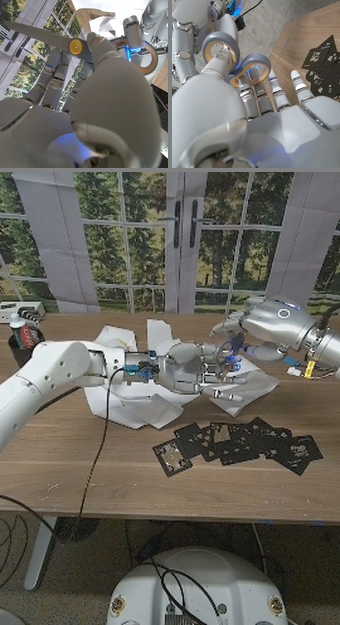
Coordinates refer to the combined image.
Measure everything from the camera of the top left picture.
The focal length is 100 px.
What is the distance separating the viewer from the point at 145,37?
170 millimetres

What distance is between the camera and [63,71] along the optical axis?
0.127m

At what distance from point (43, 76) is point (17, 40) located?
17.38 inches

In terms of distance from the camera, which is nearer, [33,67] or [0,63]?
[0,63]

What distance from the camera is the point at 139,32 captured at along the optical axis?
0.117 metres

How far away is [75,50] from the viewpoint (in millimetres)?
127

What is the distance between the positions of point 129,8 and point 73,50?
0.323 m

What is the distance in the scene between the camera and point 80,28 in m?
0.697

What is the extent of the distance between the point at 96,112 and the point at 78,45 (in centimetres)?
9.4

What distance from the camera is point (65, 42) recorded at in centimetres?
12.6

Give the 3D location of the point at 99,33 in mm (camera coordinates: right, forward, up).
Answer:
(77, 530, 235)

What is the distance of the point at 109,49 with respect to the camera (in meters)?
0.087

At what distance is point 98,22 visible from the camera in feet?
1.662

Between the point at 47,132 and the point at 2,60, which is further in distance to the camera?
the point at 2,60

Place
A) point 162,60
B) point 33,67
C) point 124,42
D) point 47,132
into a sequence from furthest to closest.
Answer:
point 33,67, point 162,60, point 124,42, point 47,132

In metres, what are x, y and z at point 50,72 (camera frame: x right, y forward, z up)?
(-0.039, 0.122, 0.012)

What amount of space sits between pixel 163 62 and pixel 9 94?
23.65 inches
